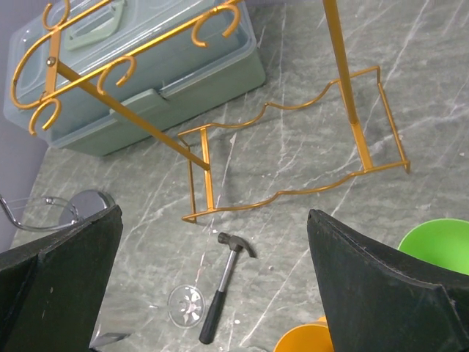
Input: If you had to point to where the rack @ (56, 66) isn't, would you point right or left of centre?
Output: right
Input: If you cut the picture in two and binned the half without the green cup @ (448, 242), which half, right or left, did you bin?
Output: left
Input: Imagine walking toward the camera from a point far beyond both objects along its line of sight. Which would you reach first, the black-handled hammer @ (237, 243) or the green cup @ (448, 242)?
Output: the black-handled hammer
Input: Seen from behind a backlit sign showing this photo, does the black-handled hammer @ (237, 243) appear to the right or left of the green cup @ (448, 242)?
Output: right
Input: If the green cup @ (448, 242) were picked up and set down right beside the black-handled hammer @ (237, 243), would it have moved mostly toward the camera or away from the camera?
Output: away from the camera
Input: Is the part of the rack @ (56, 66) lost if only the right half of the frame is kept?
Output: yes
